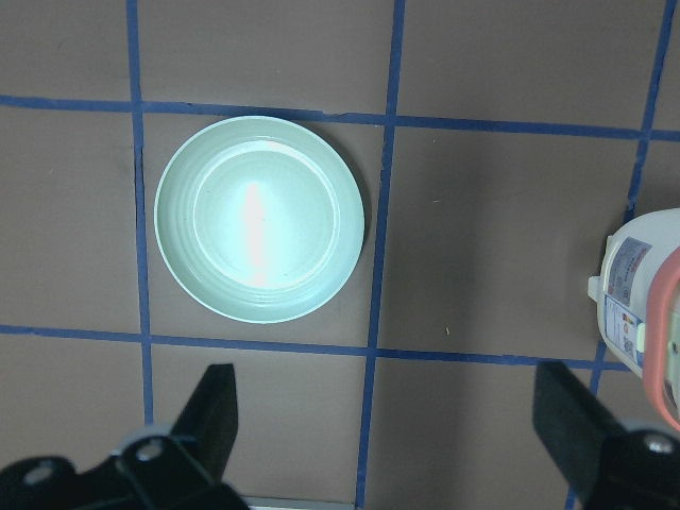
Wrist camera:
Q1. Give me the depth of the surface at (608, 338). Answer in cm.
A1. Estimated at 46.0 cm.

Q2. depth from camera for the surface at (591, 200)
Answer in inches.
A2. 19.0 in from the camera.

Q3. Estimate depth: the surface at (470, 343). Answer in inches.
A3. It's roughly 20.2 in from the lens.

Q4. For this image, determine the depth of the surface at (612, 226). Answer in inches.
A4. The camera is 19.2 in from the surface at (612, 226).

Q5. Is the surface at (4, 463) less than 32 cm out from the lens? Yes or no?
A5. No.

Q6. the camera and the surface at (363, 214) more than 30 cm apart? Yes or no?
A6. Yes.

